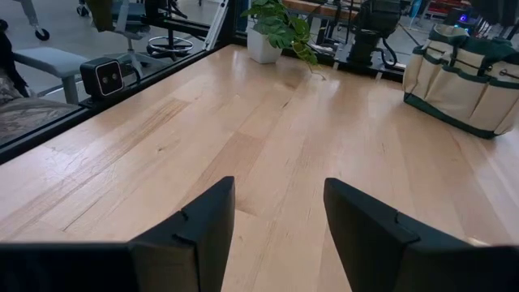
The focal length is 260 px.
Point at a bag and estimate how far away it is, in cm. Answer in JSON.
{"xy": [462, 70], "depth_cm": 43.1}
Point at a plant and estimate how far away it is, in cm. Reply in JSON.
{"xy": [285, 28], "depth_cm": 53.9}
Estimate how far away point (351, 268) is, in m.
0.083
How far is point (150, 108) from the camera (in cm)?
39.2
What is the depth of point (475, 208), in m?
0.299
